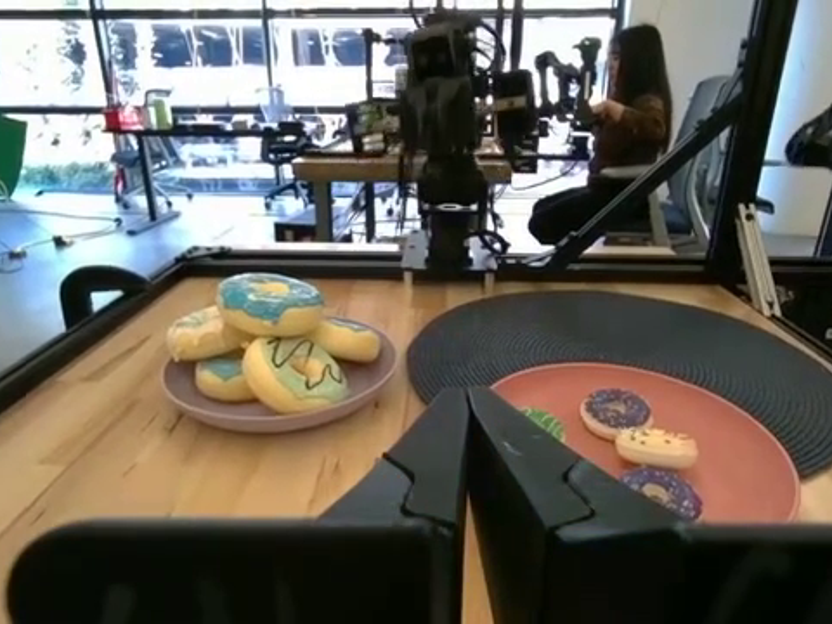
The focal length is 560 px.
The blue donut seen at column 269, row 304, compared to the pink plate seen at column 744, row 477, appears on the left side in the image.
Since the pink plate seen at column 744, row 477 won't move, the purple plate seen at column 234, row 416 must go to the right in the image to meet it.
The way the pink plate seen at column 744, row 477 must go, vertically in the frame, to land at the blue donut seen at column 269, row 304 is up.
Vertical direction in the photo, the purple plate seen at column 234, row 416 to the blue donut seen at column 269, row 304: up.
